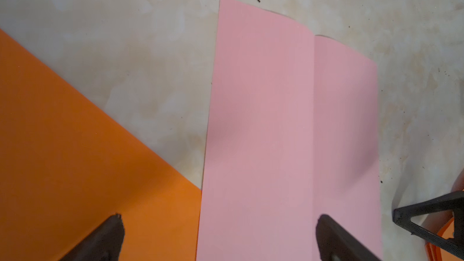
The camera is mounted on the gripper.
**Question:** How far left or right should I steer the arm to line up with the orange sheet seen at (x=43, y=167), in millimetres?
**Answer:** 87 mm left

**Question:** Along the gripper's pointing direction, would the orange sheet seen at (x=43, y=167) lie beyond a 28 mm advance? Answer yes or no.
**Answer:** No

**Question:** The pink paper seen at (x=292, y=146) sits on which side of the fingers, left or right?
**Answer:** Right

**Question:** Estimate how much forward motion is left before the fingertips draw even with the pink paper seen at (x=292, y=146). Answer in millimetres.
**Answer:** Around 76 mm

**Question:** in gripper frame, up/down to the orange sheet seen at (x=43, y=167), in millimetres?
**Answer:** 23 mm up

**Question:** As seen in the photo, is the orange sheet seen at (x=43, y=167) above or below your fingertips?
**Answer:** Above

